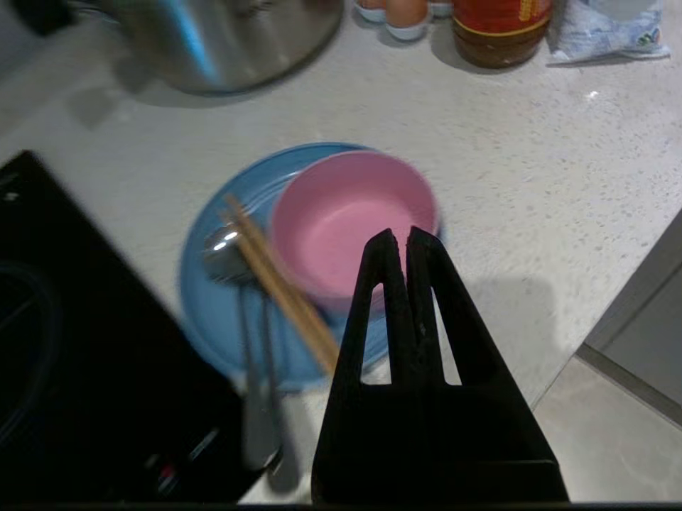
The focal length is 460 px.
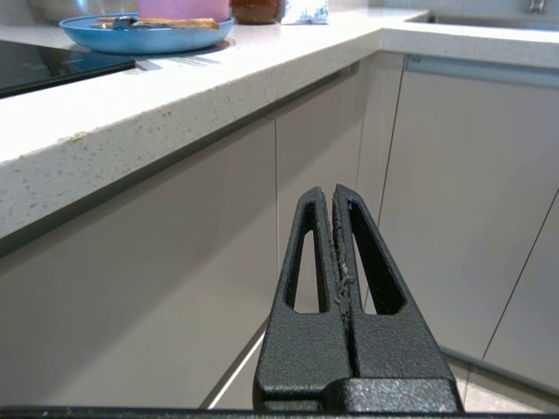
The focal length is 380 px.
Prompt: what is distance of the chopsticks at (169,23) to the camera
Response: ~44.8 centimetres

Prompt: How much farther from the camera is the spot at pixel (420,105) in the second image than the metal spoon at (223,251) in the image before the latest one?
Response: 39.5 centimetres

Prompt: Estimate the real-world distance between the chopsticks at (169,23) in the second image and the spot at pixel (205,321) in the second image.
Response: ~35.7 centimetres

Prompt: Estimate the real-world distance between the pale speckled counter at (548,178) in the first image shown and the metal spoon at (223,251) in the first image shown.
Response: ~24.5 centimetres

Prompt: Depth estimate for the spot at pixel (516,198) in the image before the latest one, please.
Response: ~33.7 centimetres

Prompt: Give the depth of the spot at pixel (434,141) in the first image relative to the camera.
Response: ~38.3 centimetres

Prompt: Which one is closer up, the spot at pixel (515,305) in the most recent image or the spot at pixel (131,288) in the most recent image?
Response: the spot at pixel (131,288) in the most recent image

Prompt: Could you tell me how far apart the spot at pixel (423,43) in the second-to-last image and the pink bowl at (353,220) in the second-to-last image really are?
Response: ~21.9 centimetres

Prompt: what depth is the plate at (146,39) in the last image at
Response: ~42.9 centimetres

